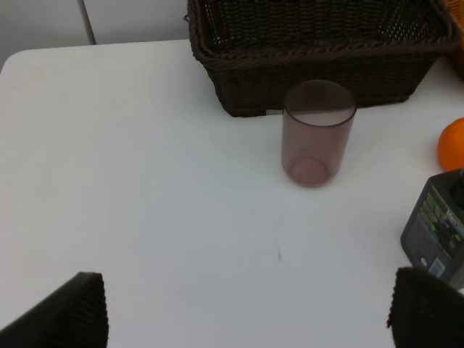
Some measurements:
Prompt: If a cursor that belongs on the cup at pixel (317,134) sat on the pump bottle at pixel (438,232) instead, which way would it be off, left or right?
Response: right

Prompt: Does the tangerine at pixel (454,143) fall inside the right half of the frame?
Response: yes

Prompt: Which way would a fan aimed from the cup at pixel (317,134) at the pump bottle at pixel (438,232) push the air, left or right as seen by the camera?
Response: right

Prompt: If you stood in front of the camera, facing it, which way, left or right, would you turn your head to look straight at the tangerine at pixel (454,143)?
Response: left

